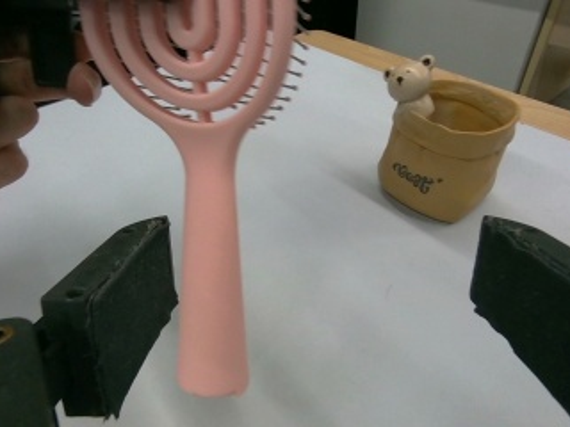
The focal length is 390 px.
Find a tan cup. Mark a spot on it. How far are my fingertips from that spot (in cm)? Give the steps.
Where the fingertips would meet: at (320, 235), depth ≈ 11.2 cm
Tan cup: at (446, 146), depth ≈ 24.0 cm
Forward = object depth - fingertip depth = 24.0 - 11.2 = 12.8 cm
Right of the fingertips ≈ 8.8 cm
Down from the fingertips ≈ -4.8 cm
Total distance = √(forward² + right² + down²) = √(12.8² + 8.8² + (-4.8)²) = 16.3 cm
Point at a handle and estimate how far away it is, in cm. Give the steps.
Location: (212, 363)
Edges: (212, 145), (212, 395)
Size in the image = 395 - 145 = 250 px
Actual size ≈ 9.4 cm
Distance from the camera = focal length · actual size / size in the image = 390 · 9.4 / 250 = 14.7 cm
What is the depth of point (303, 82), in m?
0.476
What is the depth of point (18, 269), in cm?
27.8
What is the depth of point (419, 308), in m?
0.233
